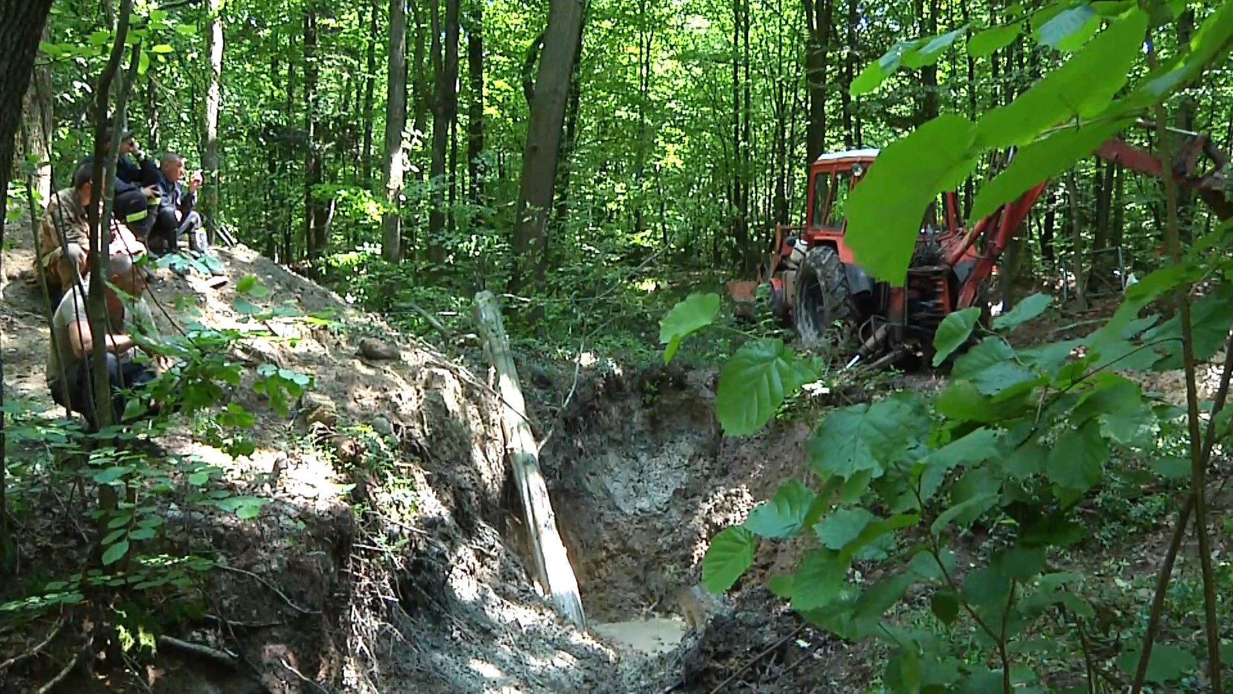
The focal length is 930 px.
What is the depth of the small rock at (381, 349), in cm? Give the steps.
Edge pixels: (358, 348), (399, 348)
Real size ≈ 32.0 cm
Size in the image = 399 − 358 = 41 px
Depth = focal length × real size / size in the image = 930 × 32.0 / 41 = 725.9 cm
